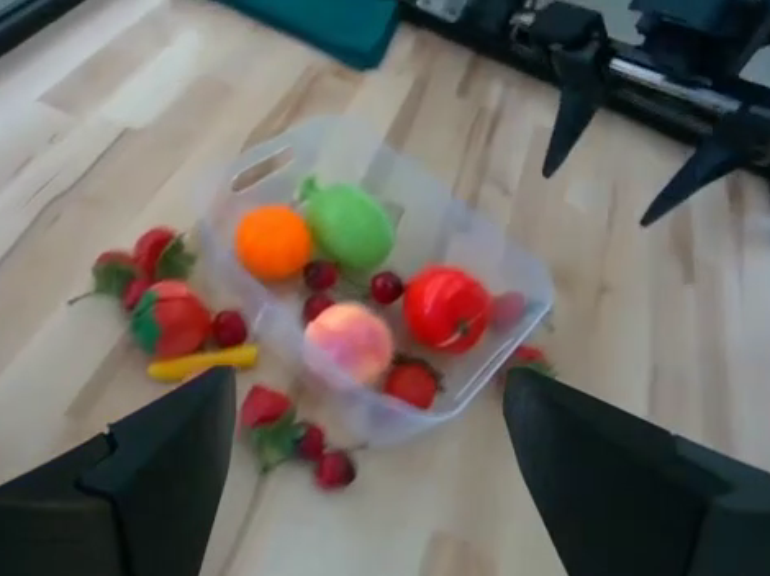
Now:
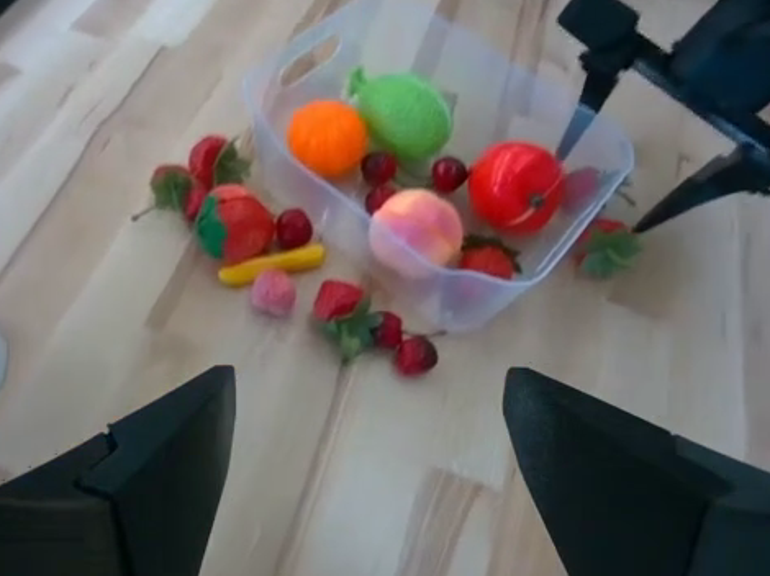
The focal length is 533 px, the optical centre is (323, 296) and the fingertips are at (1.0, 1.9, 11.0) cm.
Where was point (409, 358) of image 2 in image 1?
[329, 471]
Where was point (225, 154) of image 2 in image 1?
[171, 248]
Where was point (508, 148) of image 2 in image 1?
[442, 273]
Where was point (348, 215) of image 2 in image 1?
[283, 322]
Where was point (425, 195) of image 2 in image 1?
[358, 311]
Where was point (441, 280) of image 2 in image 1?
[366, 399]
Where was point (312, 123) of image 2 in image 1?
[258, 229]
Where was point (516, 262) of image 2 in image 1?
[440, 385]
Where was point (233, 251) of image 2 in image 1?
[165, 347]
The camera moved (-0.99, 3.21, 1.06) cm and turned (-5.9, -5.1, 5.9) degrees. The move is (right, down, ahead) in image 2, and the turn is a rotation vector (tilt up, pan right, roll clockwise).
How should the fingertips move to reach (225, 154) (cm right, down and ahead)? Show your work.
In image 1: (171, 248)
Lens distortion: small
With the camera's turn undone = (171, 248) rotated by (5.9, 5.1, -5.9) degrees = (213, 207)
Disparity in y = 207 - 154 = 53 px
Pixels from centre = 207 - 296 = -89 px
Depth = (focal length · move down - pixels from centre · move ahead) / disparity = (533 · 3.21 - (-89) · 1.06) / 53 = (1710.93 - (-94.34)) / 53 = 1805.27 / 53 = 34.1 cm
Right of the camera = (x - centre x) · depth / focal length = (225 - 323) · 34.1 / 533 = -6.3 cm
Down from the camera = (y - centre y) · depth / focal length = (154 - 296) · 34.1 / 533 = -9.1 cm
From the fingertips = (right, down, depth) - fingertips = (-6.3, -9.1, 34.1) - (1.0, 1.9, 11.0) = (-7.3, -11.0, 23.1) cm
If I closed now, would that point be between the fingertips? no
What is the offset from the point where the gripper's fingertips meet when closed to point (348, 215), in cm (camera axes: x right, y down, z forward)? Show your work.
In image 1: (283, 322)
Lens distortion: small
With the camera's turn undone = (283, 322) rotated by (5.9, 5.1, -5.9) degrees = (331, 269)
Disparity in y = 269 - 215 = 54 px
Pixels from centre = 269 - 296 = -27 px
Depth = (focal length · move down - pixels from centre · move ahead) / disparity = (533 · 3.21 - (-27) · 1.06) / 54 = (1710.93 - (-28.62)) / 54 = 1739.55 / 54 = 32.2 cm
Right of the camera = (x - centre x) · depth / focal length = (348 - 323) · 32.2 / 533 = 1.5 cm
Down from the camera = (y - centre y) · depth / focal length = (215 - 296) · 32.2 / 533 = -4.9 cm
From the fingertips = (right, down, depth) - fingertips = (1.5, -4.9, 32.2) - (1.0, 1.9, 11.0) = (0.5, -6.8, 21.2) cm
If I closed now, would that point be between the fingertips? no
